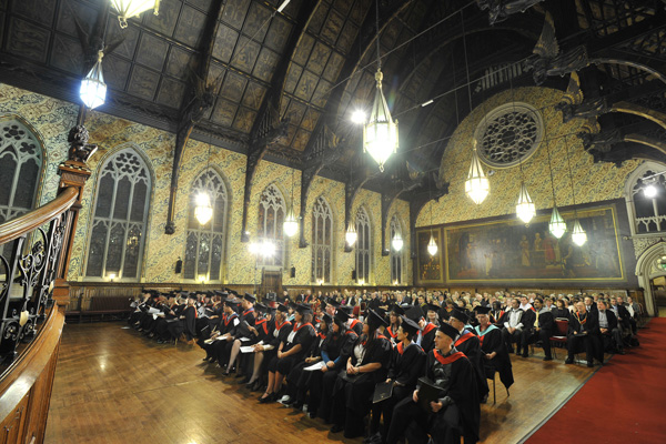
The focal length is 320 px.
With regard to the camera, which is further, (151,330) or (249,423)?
(151,330)

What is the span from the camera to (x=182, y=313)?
29.0ft

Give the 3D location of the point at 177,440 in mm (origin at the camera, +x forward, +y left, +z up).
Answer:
(3631, 1771, -2476)

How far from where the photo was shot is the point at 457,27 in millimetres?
14000

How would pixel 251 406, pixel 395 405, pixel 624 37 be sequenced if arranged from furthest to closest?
pixel 624 37 > pixel 251 406 > pixel 395 405

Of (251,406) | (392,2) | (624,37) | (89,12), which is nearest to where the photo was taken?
(251,406)

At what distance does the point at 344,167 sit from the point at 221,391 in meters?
14.8

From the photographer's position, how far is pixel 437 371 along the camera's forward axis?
3.58m

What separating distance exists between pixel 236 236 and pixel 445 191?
12.9 metres

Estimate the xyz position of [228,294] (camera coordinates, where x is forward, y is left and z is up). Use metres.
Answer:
(9.75, 3.20, -2.22)

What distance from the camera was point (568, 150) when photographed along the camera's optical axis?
1580 cm

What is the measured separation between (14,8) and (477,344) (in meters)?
14.9

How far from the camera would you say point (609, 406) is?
4641 millimetres

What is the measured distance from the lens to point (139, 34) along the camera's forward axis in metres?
11.2

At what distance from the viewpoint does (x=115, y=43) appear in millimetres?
10734

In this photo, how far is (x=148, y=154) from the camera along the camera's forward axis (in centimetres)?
1254

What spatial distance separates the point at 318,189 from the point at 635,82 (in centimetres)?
1370

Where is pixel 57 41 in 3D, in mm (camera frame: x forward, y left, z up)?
(10320, 8901, 5820)

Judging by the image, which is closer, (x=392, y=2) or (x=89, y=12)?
(x=89, y=12)

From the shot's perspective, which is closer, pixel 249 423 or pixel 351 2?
pixel 249 423

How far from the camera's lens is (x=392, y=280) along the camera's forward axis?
20.3m

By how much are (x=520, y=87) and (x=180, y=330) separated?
2003 centimetres

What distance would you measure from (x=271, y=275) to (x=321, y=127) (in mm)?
7826
